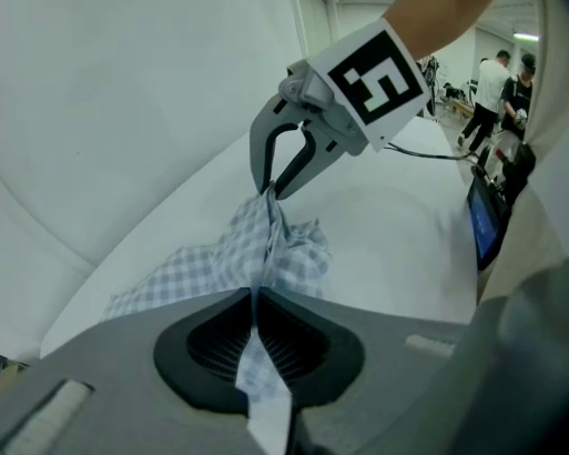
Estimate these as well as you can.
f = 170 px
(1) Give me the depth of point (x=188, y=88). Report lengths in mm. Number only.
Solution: 339
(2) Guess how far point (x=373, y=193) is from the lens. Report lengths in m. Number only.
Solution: 0.275
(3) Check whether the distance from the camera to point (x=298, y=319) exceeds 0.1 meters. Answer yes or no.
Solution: No
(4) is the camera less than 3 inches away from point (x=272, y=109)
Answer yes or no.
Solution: No
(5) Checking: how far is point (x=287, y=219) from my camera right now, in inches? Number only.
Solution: 10.6
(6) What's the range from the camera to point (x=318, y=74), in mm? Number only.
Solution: 96
